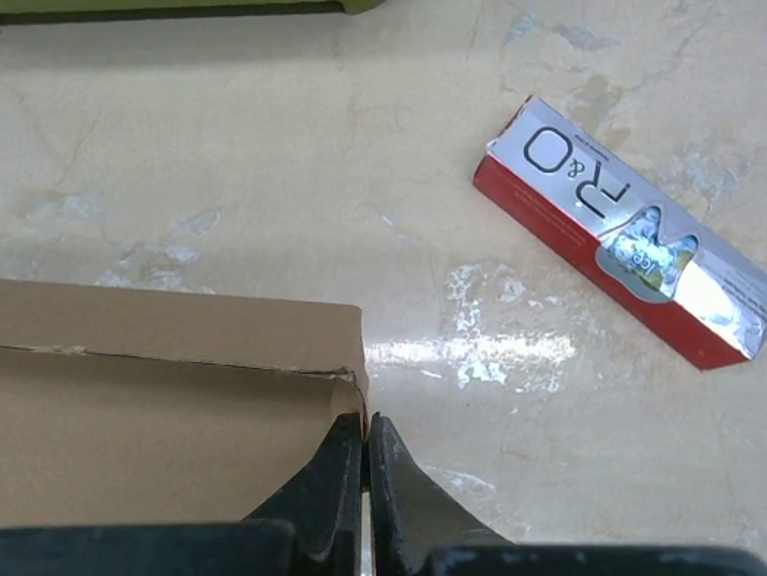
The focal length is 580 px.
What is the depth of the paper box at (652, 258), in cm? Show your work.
True span ≈ 18.3 cm
Edge pixels: (498, 137), (761, 343)
Span in pixels = sqrt((761 - 498)^2 + (343 - 137)^2) = 334 px
Distance from the camera = focal length * true span / span in pixels = 580 * 18.3 / 334 = 31.8 cm
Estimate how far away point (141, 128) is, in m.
0.361
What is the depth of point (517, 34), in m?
0.372
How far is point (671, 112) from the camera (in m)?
0.368
